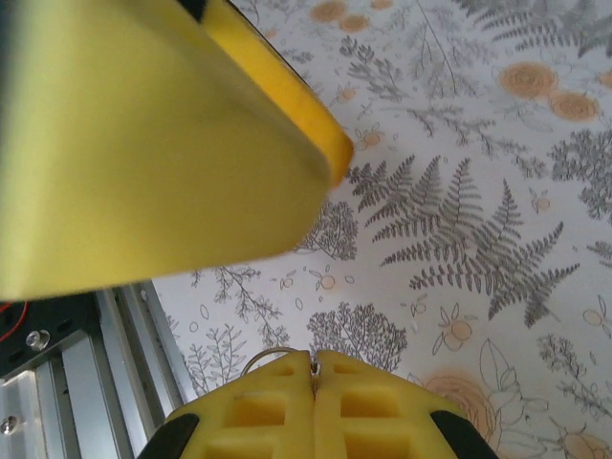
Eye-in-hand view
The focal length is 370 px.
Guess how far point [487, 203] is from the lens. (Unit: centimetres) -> In camera coordinates, point [487, 203] has a depth of 24 cm.
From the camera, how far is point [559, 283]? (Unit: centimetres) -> Measured from the camera, point [559, 283] is 21 cm away.
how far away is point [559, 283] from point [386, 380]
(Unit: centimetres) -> The distance of point [386, 380] from point [559, 283] is about 18 cm.
